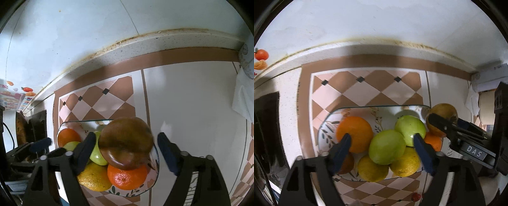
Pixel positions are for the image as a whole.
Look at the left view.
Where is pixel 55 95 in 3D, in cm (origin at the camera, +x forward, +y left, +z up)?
(29.4, 26.2, 4.6)

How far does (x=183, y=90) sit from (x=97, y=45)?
0.175 metres

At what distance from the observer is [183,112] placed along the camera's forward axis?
0.139m

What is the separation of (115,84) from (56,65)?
162 mm

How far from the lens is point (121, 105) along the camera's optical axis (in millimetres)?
184

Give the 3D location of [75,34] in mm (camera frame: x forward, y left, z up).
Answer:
(112, 84, 122)

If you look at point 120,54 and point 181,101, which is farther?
point 120,54

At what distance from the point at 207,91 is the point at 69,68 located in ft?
1.001

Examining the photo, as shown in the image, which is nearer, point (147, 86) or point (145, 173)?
point (145, 173)

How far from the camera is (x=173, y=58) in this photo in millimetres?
153

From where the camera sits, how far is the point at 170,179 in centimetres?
12.9

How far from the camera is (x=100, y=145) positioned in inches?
3.78

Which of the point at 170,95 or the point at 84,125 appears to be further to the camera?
the point at 84,125

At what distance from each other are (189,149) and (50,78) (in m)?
0.386

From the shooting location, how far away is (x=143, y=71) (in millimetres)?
174

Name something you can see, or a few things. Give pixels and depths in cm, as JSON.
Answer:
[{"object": "large brownish-red apple", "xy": [125, 142], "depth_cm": 8.4}]

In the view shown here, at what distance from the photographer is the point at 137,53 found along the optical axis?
6.76 inches

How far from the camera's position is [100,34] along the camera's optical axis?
127mm
